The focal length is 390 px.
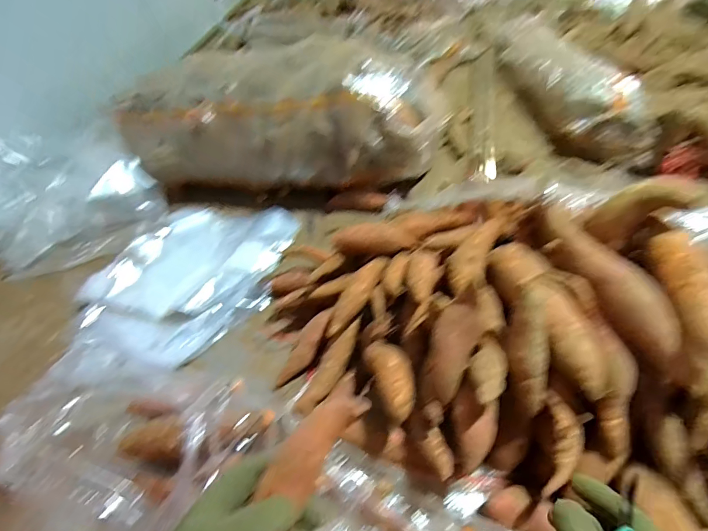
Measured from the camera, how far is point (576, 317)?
0.403 m

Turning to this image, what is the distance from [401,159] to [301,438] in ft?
1.759

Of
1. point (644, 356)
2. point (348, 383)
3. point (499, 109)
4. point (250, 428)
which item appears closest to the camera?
point (644, 356)

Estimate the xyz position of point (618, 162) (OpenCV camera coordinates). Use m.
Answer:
(0.539, -0.209, 0.801)

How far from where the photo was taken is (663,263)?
401mm

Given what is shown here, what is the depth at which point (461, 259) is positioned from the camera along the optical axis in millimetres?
510

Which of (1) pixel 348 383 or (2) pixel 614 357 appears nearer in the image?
(2) pixel 614 357

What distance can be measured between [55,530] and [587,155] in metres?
1.029

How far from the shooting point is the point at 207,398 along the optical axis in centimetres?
47.3

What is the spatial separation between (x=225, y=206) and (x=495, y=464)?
690 mm

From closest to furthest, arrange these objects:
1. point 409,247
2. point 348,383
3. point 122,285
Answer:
1. point 348,383
2. point 409,247
3. point 122,285

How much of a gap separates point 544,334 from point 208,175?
0.689m

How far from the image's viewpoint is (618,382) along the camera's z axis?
0.408m

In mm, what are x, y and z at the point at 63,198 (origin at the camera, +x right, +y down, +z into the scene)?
(-556, -128, 753)

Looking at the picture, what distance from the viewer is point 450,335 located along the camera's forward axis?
0.431m

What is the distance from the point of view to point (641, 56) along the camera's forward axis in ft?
3.358

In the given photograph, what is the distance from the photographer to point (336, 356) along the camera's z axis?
0.564 meters

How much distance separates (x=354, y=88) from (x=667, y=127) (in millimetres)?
633

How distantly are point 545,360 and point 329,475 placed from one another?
0.932 ft

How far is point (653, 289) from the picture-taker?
387mm

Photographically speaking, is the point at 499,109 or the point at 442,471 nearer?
the point at 442,471

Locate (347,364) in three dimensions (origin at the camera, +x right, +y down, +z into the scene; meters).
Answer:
(-0.009, 0.142, 0.562)

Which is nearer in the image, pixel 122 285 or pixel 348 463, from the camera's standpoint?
pixel 348 463
